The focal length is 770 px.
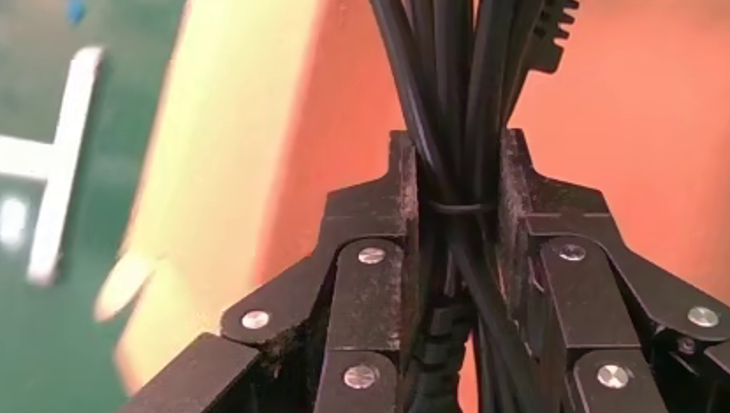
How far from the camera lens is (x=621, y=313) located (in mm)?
104

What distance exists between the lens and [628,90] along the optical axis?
10.06 inches

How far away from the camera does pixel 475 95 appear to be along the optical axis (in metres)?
0.140

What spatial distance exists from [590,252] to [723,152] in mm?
143

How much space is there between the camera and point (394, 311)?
107 millimetres

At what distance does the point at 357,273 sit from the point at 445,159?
0.131ft

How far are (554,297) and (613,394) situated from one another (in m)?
0.020

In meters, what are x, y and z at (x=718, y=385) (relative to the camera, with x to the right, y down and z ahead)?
(0.046, 0.023, 0.098)

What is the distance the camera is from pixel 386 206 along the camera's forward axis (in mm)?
135

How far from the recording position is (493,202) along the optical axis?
0.151 m

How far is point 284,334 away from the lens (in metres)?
0.106

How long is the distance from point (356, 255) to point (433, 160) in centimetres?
3.4

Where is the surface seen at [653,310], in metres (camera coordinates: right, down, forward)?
(0.041, 0.015, 0.107)

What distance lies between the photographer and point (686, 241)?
24.0cm

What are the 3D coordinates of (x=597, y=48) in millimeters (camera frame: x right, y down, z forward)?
(83, -56, 264)

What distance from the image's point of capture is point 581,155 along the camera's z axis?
26.5 centimetres
